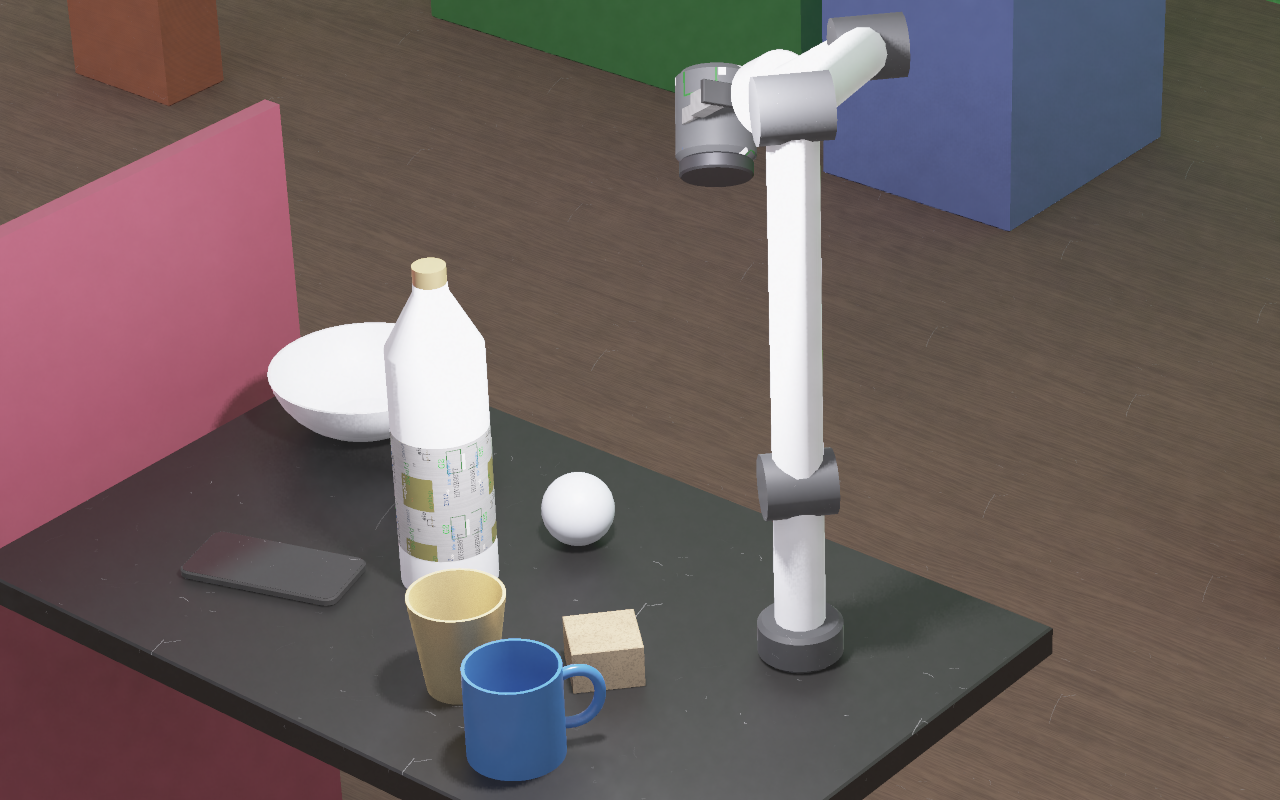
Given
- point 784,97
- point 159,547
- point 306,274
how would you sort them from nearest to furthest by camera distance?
1. point 784,97
2. point 159,547
3. point 306,274

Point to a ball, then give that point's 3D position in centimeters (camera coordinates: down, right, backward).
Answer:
(578, 509), at (9.8, -5.5, -328.4)

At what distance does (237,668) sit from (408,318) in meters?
0.337

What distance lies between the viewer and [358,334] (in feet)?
11.785

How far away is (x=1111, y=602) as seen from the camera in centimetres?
436.1

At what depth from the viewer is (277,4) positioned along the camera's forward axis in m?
6.039

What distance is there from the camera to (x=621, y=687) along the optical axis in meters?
3.118

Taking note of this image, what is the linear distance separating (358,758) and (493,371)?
6.203 feet

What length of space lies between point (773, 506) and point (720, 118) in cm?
42.5

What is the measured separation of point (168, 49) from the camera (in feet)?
18.555

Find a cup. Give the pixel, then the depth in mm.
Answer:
(453, 624), 3053 mm

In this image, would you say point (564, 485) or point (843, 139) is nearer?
point (564, 485)

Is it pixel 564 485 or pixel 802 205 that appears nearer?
pixel 802 205

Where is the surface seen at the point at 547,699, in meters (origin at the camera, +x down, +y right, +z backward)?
(0.243, -0.075, -2.982)

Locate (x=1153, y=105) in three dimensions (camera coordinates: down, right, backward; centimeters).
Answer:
(-43.6, 76.0, -542.8)

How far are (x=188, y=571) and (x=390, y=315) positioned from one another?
1.792m

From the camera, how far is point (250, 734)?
3.854 meters

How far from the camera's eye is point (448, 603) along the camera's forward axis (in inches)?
123.35

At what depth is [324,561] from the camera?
330.1 centimetres
